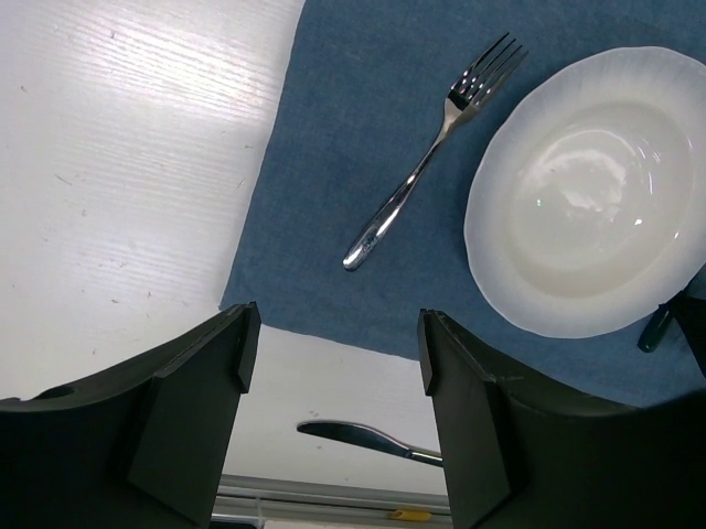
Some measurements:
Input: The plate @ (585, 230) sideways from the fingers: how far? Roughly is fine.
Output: Looks like 19cm to the right.
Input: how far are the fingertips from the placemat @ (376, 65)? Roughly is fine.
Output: 20cm in a straight line.
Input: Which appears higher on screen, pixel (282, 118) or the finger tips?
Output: Pixel (282, 118) is higher in the picture.
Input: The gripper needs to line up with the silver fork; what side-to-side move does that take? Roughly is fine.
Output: About 9cm to the right.
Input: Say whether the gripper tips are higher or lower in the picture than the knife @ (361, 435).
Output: In the picture, the gripper tips appear higher than the knife @ (361, 435).
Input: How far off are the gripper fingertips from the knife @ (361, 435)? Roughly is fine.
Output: I estimate 29cm.
